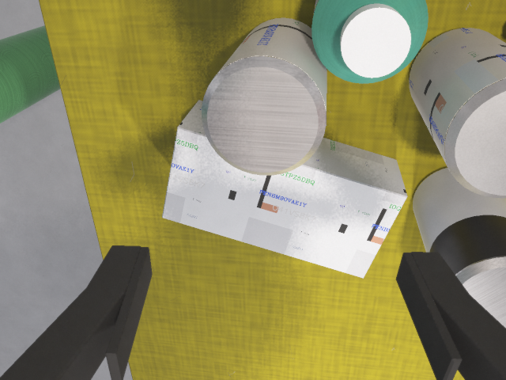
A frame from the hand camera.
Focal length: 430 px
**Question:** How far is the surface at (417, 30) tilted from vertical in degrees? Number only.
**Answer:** 33

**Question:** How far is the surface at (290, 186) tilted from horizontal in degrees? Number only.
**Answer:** 0

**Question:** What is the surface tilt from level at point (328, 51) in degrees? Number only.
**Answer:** 57

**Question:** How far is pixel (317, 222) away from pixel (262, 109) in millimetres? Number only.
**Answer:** 131

